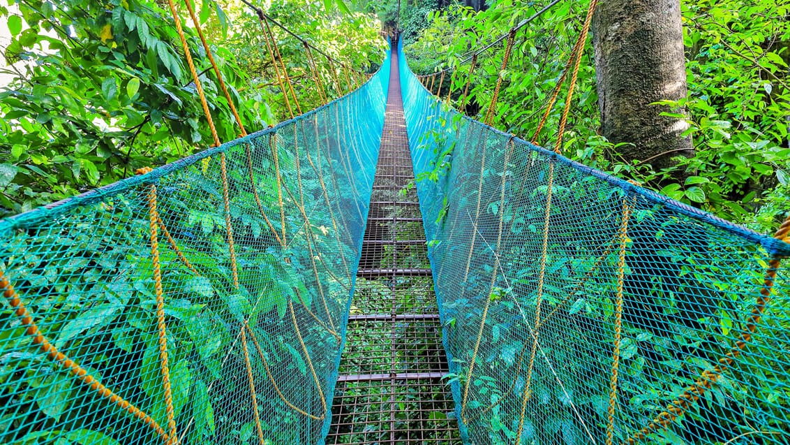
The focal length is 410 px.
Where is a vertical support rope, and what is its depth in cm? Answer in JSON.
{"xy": [494, 278], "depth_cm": 165.7}
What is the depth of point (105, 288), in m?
0.844
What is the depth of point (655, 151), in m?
1.373
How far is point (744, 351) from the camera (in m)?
0.778
